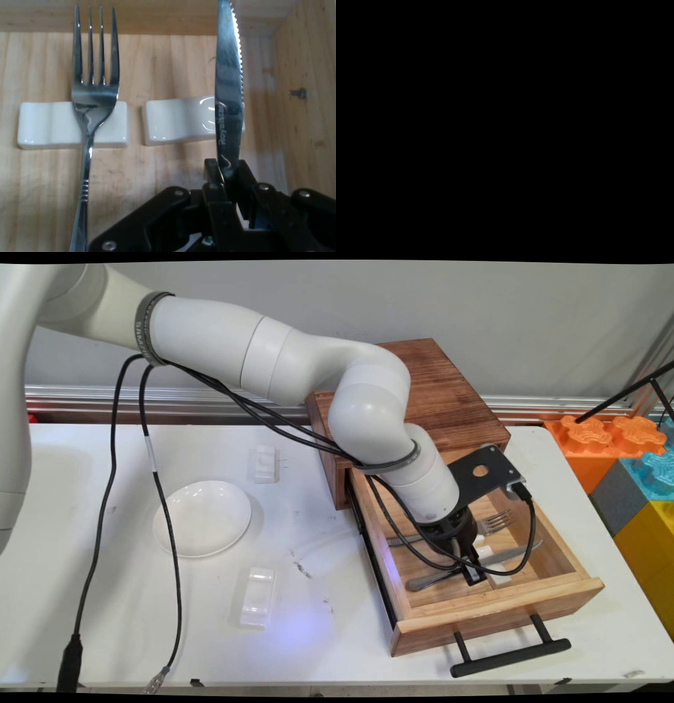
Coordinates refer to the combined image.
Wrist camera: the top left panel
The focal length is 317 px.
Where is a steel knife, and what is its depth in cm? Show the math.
Pixel: (230, 104)
Opposite edges: (215, 86), (242, 86)
Size in pixels = 242 - 215 = 27 px
Physical size ≈ 1.4 cm
Distance from the camera = focal length · physical size / size in pixels = 317 · 1.4 / 27 = 16.4 cm
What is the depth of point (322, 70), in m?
0.198
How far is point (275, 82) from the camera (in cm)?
26.6
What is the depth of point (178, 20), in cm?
24.6
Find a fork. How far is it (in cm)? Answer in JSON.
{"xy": [93, 100], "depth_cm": 22.2}
